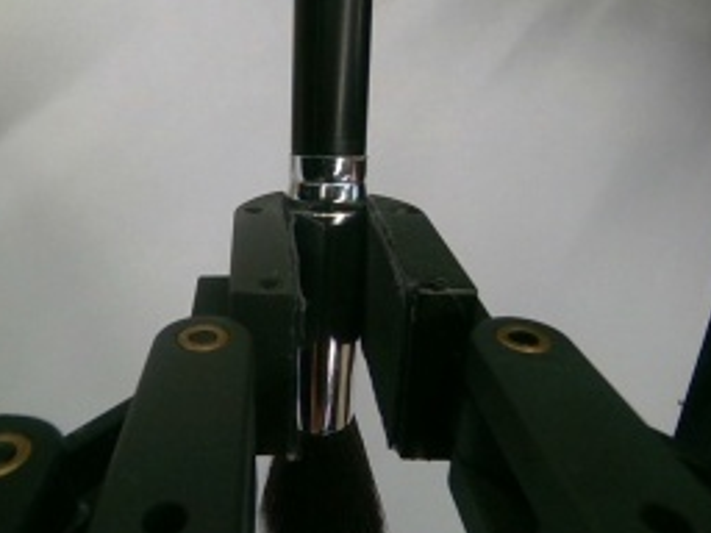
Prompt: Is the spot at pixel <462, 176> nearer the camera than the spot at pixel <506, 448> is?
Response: No

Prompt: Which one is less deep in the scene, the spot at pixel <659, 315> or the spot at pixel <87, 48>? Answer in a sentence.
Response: Of the spot at pixel <87, 48> and the spot at pixel <659, 315>, the one nearer the lens is the spot at pixel <87, 48>.

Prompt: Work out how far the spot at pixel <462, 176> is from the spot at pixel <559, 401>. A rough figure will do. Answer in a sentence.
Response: distance from the spot at pixel <462, 176> to the spot at pixel <559, 401> is roughly 212 millimetres

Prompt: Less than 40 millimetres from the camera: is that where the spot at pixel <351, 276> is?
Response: No

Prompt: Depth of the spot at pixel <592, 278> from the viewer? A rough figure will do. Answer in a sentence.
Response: The distance between the lens and the spot at pixel <592, 278> is 274 millimetres.

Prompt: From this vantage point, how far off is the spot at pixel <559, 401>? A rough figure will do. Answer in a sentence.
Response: The spot at pixel <559, 401> lies at roughly 66 millimetres from the camera.

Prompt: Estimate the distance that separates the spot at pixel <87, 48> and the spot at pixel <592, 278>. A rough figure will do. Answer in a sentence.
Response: Taking depth into account, the spot at pixel <87, 48> and the spot at pixel <592, 278> are 231 millimetres apart.

